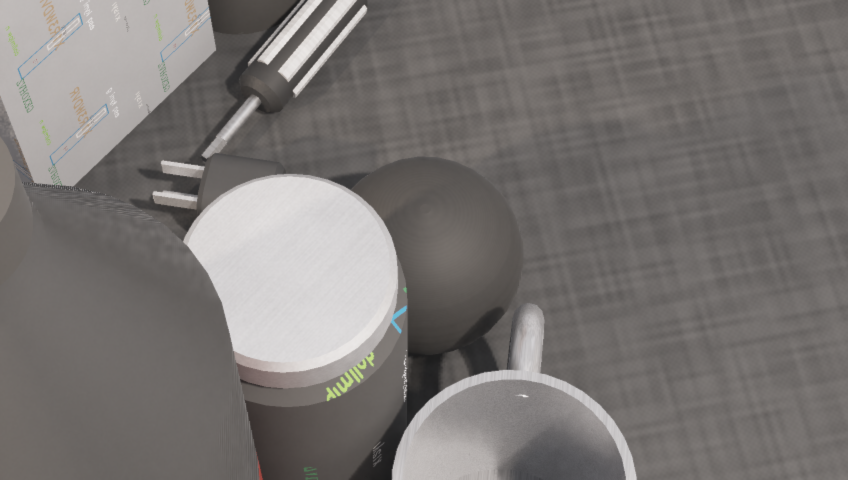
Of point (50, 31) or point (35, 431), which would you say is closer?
point (35, 431)

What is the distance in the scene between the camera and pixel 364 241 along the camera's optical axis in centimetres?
47.4

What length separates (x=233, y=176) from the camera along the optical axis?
2.003 feet

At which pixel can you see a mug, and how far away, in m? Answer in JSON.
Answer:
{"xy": [514, 424], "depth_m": 0.553}

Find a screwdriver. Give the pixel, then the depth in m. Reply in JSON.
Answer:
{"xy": [290, 59], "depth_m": 0.646}

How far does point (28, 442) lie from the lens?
0.321m

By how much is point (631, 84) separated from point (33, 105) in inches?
8.89

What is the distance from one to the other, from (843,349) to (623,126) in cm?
11.7

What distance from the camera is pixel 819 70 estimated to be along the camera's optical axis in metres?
0.670

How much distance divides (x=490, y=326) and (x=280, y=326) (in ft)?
0.450

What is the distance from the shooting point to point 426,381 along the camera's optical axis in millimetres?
609

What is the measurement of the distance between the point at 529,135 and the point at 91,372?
35.4 cm

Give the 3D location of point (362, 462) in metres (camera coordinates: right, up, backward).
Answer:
(-0.019, -0.068, -0.530)

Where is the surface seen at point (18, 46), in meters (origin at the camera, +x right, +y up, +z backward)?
(-0.130, 0.062, -0.558)

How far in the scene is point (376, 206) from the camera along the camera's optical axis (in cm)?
56.9

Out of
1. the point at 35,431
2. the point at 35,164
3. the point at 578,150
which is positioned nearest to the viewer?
the point at 35,431

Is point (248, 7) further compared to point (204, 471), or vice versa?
point (248, 7)

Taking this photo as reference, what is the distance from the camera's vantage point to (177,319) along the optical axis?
1.133 feet

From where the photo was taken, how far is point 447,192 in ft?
1.864
